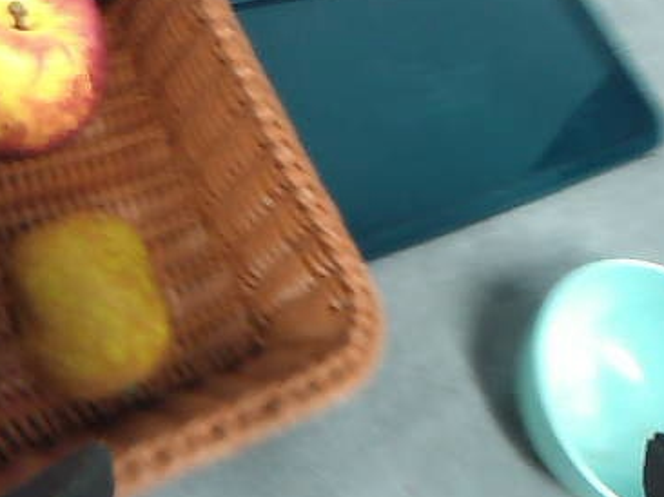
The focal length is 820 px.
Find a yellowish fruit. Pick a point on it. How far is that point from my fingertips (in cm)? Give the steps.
Where the fingertips would meet: pixel (388, 461), depth ≈ 12.3 cm
Yellowish fruit: pixel (91, 302), depth ≈ 29.2 cm
Ahead = object depth - fingertip depth = 29.2 - 12.3 = 16.9 cm
Right of the fingertips ≈ -10.4 cm
Down from the fingertips ≈ -1.6 cm
Distance = sqrt(ahead^2 + right^2 + down^2) = sqrt(16.9^2 + (-10.4)^2 + (-1.6)^2) = 19.9 cm
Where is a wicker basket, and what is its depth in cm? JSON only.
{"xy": [276, 220], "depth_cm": 34.3}
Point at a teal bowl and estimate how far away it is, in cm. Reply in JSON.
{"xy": [648, 380], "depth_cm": 42.7}
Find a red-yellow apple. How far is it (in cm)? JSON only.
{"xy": [9, 49], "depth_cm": 29.7}
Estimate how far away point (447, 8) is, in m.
0.485
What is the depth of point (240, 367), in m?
0.344
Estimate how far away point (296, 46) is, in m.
0.435
